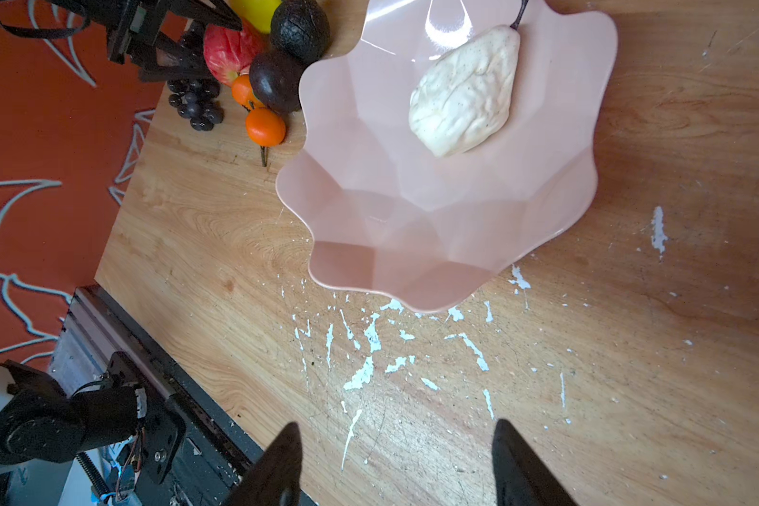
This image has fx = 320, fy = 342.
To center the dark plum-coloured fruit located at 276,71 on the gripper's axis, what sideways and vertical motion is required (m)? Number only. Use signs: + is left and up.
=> [+0.123, +0.096]
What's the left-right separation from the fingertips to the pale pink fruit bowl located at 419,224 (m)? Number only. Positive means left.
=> -0.022
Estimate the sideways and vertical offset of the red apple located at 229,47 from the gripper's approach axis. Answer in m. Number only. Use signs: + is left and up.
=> [+0.190, +0.120]
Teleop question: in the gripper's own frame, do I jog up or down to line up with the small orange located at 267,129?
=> up
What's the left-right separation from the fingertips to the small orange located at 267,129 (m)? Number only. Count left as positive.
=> +0.144
